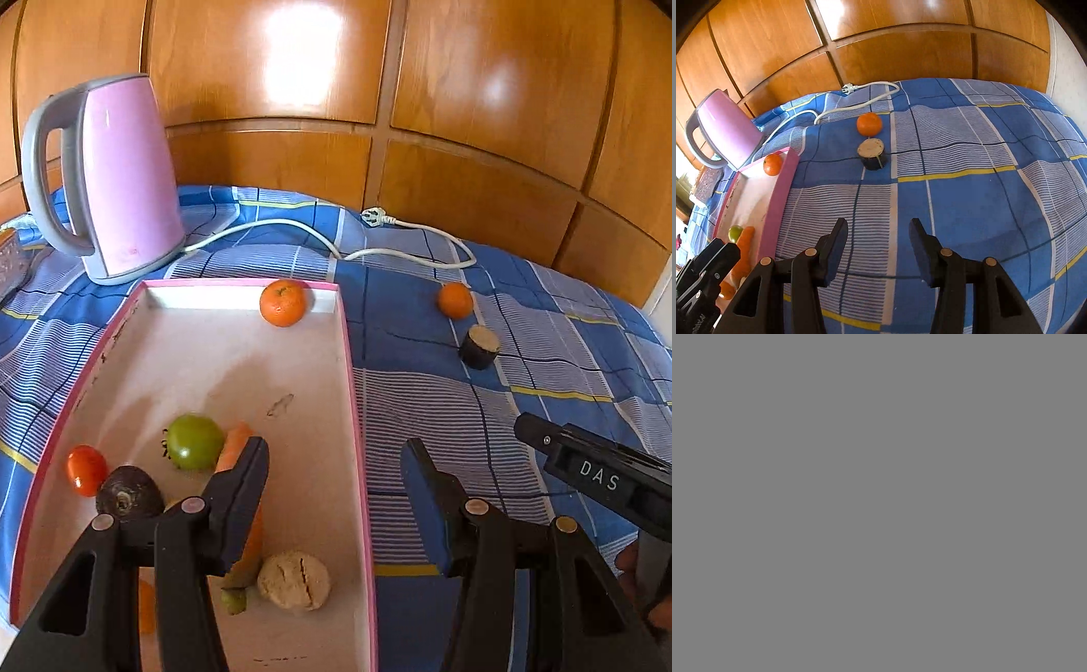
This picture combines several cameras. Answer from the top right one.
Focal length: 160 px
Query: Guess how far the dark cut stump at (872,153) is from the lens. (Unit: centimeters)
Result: 18.6 cm.
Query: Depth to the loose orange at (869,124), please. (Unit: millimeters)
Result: 227 mm.
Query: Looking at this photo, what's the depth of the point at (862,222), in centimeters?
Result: 15.8 cm.
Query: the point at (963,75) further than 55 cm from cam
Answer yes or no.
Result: No.
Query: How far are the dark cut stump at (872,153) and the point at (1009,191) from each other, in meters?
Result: 0.168 m.
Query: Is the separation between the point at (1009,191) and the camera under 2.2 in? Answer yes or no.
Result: No.
